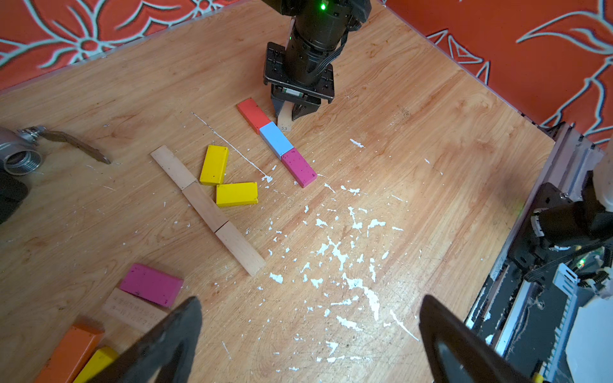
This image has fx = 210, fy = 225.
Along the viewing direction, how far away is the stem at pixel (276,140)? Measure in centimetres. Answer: 35.9 centimetres
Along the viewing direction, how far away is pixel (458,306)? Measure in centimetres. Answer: 31.8 centimetres
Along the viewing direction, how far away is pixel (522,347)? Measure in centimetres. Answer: 30.9 centimetres
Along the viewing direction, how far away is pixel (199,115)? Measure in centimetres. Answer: 37.0 centimetres
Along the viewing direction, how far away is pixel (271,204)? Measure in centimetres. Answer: 33.1 centimetres
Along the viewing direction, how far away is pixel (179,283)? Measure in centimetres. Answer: 26.6 centimetres
